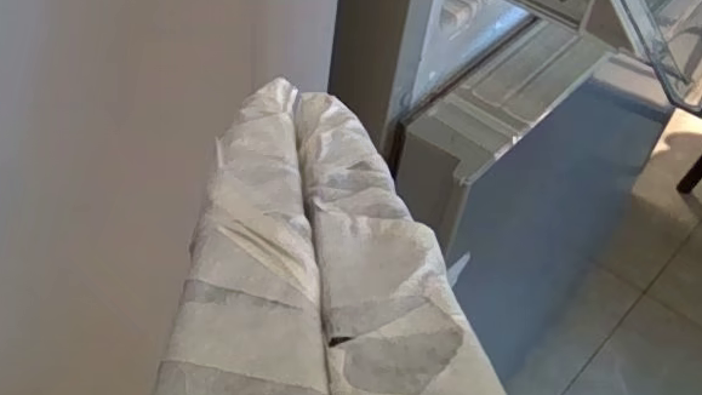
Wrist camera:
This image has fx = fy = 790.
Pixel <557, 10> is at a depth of 0.52 metres.
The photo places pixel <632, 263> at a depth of 1.54 metres.
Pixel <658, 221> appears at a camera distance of 1.62 metres.
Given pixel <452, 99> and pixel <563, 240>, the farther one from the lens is pixel <563, 240>.
